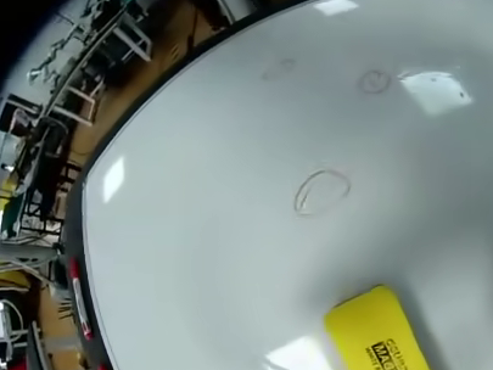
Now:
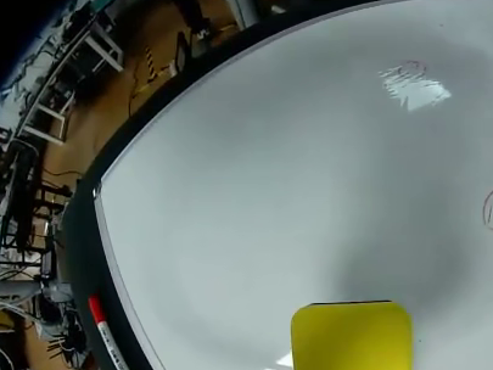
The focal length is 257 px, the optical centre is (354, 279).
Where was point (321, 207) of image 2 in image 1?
[177, 201]
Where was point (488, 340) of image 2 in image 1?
[286, 334]
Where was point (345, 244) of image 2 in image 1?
[183, 230]
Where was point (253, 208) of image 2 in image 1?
[147, 203]
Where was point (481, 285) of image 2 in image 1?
[280, 274]
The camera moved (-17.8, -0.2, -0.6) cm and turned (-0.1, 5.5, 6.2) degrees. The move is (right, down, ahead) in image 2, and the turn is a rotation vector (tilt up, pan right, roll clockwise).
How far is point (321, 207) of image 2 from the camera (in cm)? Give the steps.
Same point in image 1: (177, 201)
Lens distortion: too large to triangulate
Estimated depth: about 19.1 cm
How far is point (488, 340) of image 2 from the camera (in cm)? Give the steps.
Same point in image 1: (286, 334)
Lens distortion: too large to triangulate
Estimated depth: about 19.1 cm
